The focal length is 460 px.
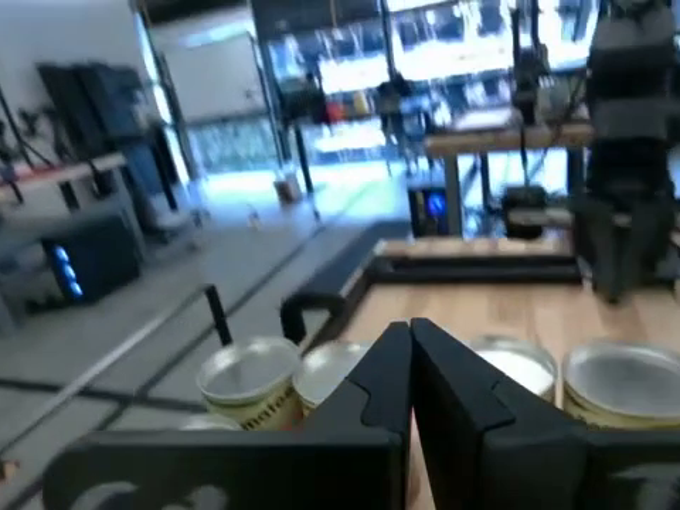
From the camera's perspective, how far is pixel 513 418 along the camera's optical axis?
0.060m

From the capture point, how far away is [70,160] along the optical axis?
130.29 inches

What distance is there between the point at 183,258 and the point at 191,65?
2.250 m

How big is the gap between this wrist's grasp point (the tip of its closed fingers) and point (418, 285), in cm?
59.2

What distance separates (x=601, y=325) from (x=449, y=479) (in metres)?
0.531

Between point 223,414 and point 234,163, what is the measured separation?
497.3 centimetres

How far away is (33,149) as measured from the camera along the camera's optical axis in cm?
336.3

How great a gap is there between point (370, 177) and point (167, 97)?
2257mm

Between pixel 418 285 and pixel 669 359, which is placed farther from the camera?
pixel 418 285

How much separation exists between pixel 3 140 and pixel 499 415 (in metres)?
4.146

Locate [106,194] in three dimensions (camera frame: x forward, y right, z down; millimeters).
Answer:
(3618, -1789, -463)

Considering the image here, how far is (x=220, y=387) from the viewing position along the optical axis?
29.4 cm

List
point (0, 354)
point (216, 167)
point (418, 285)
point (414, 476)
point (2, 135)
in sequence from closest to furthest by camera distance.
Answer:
point (414, 476)
point (418, 285)
point (0, 354)
point (2, 135)
point (216, 167)

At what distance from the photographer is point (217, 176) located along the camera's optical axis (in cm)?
511.2

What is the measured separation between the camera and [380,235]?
10.962 feet

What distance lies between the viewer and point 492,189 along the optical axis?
300.7cm

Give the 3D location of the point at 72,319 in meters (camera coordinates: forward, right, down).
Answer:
(2.918, -1.656, 0.401)

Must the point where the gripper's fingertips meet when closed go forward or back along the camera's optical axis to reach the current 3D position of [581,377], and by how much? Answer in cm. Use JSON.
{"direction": "forward", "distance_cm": 12.8}

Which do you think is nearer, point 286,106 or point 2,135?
point 2,135

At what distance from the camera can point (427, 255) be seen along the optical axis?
75.7 centimetres

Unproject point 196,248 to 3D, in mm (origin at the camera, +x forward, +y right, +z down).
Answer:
(3806, -1167, -51)

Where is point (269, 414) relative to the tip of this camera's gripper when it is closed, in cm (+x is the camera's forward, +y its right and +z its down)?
(17.8, -5.9, 7.9)

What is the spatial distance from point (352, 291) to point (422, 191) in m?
2.095

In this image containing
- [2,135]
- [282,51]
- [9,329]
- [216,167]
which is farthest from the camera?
[216,167]

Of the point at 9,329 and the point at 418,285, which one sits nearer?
the point at 418,285

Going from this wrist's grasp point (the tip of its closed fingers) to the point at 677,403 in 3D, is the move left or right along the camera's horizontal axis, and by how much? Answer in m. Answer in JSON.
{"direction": "right", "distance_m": 0.146}

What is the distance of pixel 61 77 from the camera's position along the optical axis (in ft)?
12.135
